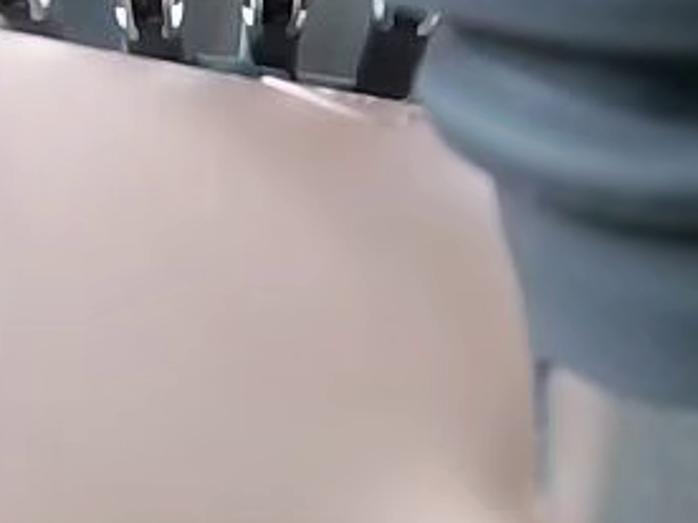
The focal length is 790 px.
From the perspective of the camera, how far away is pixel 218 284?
0.310ft

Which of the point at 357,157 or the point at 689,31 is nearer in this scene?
the point at 689,31

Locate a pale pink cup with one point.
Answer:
(195, 458)

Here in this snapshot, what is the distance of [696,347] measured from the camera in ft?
0.233

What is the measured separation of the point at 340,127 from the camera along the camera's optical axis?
11.9 centimetres

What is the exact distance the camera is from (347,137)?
0.388 ft

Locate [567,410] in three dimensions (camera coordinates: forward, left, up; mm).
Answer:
(81, -21, -15)

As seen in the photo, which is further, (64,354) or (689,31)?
(64,354)

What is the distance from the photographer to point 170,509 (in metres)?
0.086

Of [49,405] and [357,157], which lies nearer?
[49,405]

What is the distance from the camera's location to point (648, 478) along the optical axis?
0.078 metres

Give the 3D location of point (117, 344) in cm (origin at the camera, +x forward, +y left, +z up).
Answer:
(8.5, 2.6, -0.9)

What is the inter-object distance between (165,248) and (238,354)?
0.016 metres

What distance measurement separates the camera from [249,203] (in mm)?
101

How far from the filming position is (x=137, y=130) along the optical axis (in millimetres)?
100

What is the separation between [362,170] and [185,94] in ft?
0.090

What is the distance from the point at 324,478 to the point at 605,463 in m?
0.033
